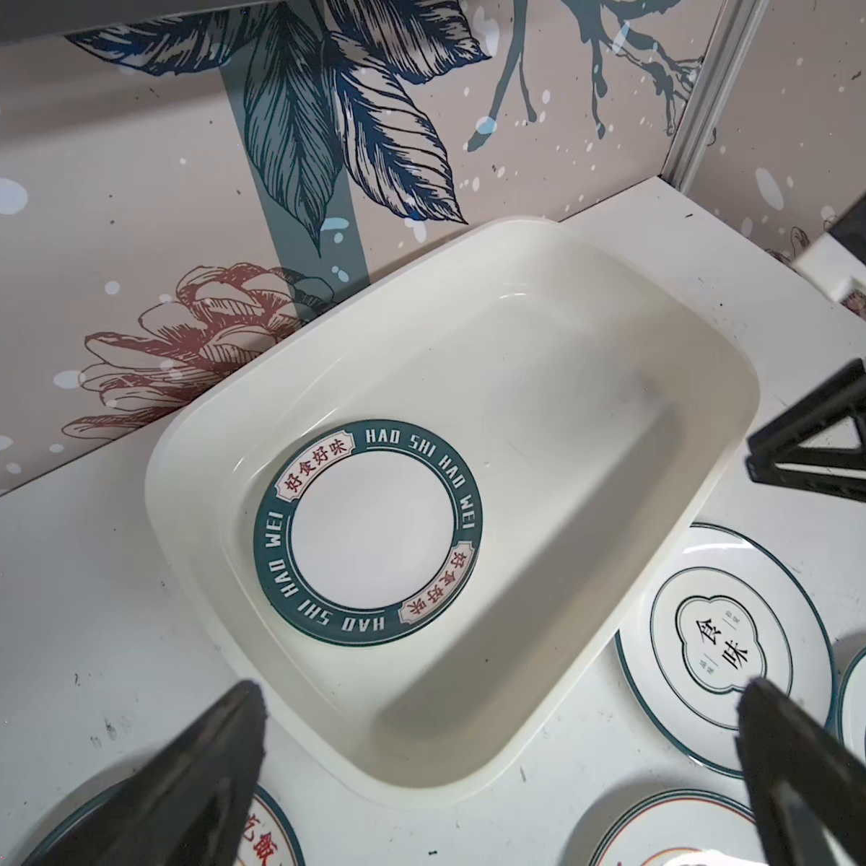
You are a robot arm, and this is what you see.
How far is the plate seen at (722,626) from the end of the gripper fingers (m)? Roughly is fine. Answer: About 0.38 meters.
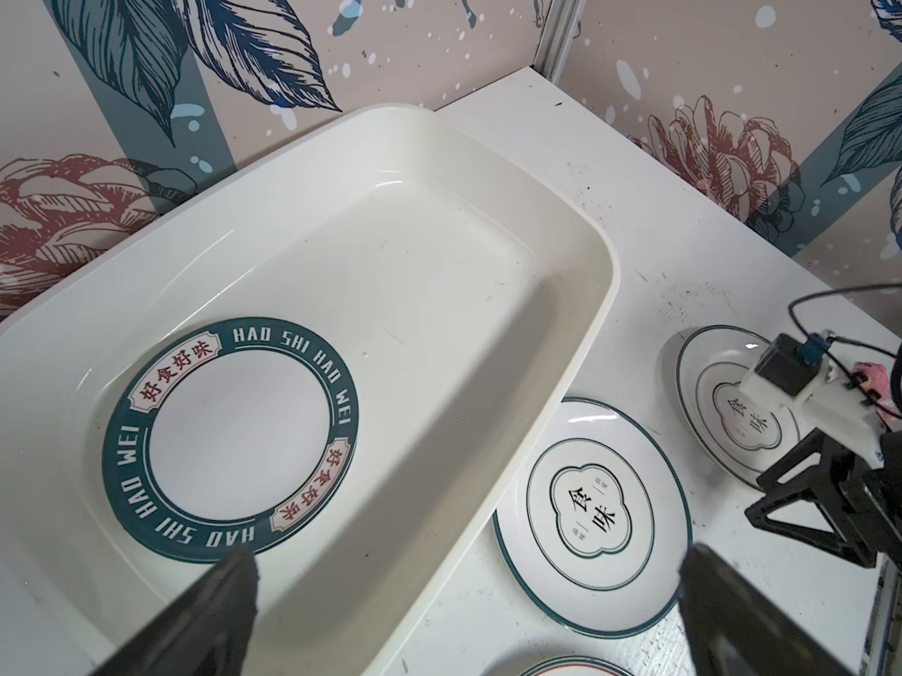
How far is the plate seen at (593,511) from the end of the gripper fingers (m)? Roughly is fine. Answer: About 0.33 meters.
